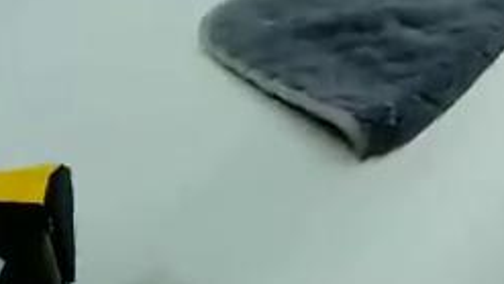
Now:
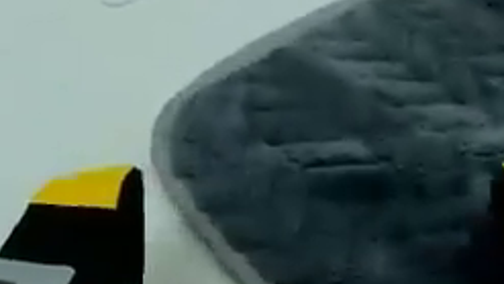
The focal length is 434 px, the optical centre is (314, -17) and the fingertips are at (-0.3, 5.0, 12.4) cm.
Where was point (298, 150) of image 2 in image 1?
[286, 19]
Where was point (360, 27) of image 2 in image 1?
out of view
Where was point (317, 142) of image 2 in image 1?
[297, 14]
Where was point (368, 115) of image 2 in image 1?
[328, 0]
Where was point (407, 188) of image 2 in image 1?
[350, 29]
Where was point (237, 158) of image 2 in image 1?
[252, 26]
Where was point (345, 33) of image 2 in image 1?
out of view
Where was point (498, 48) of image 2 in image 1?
out of view
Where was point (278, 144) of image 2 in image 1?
[274, 18]
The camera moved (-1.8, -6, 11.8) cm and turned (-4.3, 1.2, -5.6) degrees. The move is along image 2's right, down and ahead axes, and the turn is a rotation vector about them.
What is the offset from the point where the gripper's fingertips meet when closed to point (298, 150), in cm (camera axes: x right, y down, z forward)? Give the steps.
Match in image 1: (286, 19)
Lens distortion: small
Corrected for the turn = (286, 19) rotated by (4.3, -1.2, 5.6) degrees = (275, -17)
Parallax in y = -17 - 150 = -167 px
Pixels from centre = -17 - (-17) = 0 px
Depth = (focal length * move down - pixels from centre * move ahead) / parallax = (434 * (-6) - 0 * 11.8) / (-167) = (-2604 - 0) / (-167) = -2604 / (-167) = 15.6 cm
Right of the camera ≈ -0.6 cm
Down from the camera ≈ 6.3 cm
Offset = (right, down, depth) - fingertips = (-0.6, 6.3, 15.6) - (-0.3, 5.0, 12.4) = (-0.3, 1.3, 3.2) cm
Would the fingertips close on that exact spot? no
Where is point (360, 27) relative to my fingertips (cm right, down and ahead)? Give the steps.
Match in image 1: out of view, so can't triangulate
Estimated depth ≈ 21.1 cm
Right of the camera = (x - centre x) * depth / focal length = (360 - 314) * 21.1 / 434 = 2.2 cm
Down from the camera = (y - centre y) * depth / focal length = (27 - (-17)) * 21.1 / 434 = 2.1 cm
Offset = (right, down, depth) - fingertips = (2.2, 2.1, 21.1) - (-0.3, 5.0, 12.4) = (2.5, -2.9, 8.7) cm
Would the fingertips close on that exact spot? no
